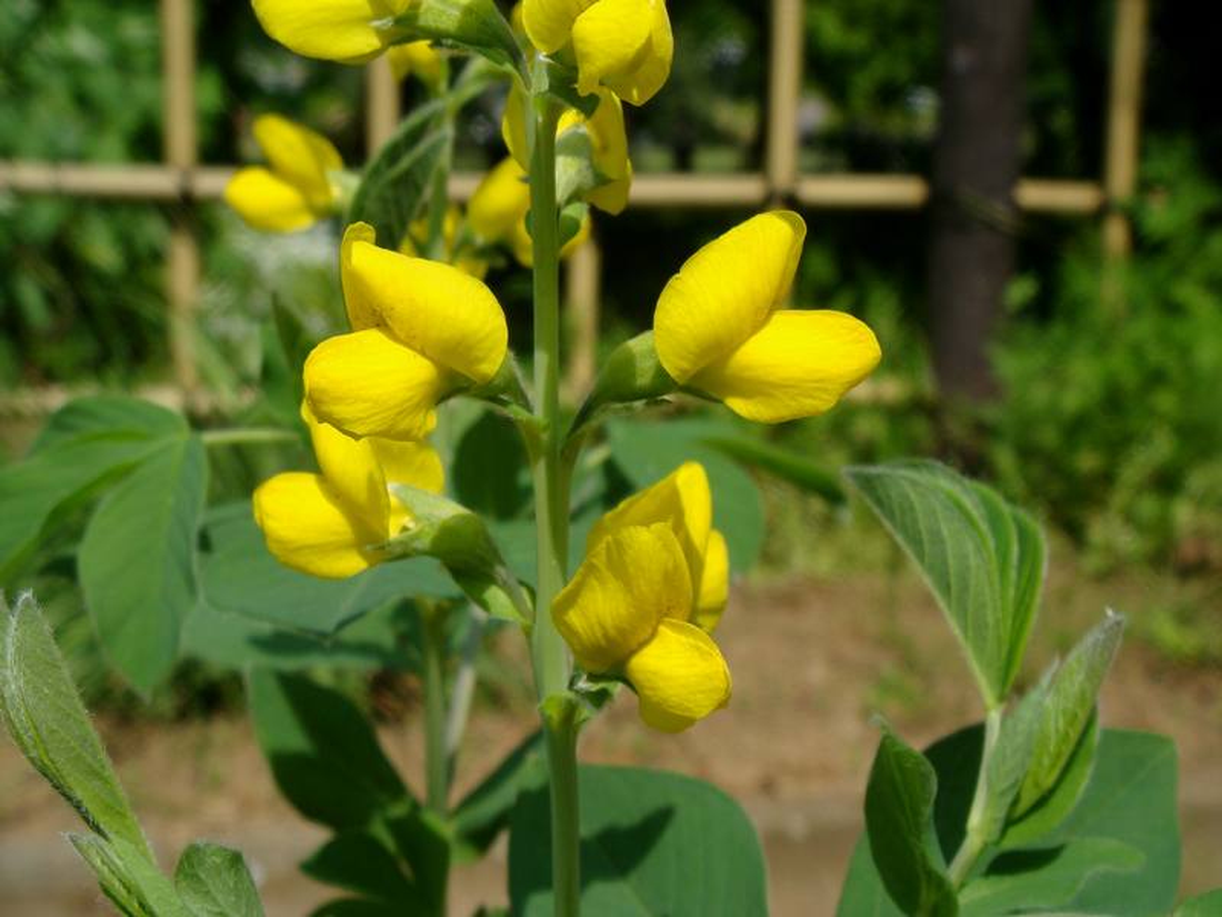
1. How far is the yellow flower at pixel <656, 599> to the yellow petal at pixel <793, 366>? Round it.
3 centimeters
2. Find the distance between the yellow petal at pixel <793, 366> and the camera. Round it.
25 centimeters
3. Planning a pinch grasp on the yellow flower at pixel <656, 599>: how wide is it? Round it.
2 centimeters
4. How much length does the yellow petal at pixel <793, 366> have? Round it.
2 centimeters
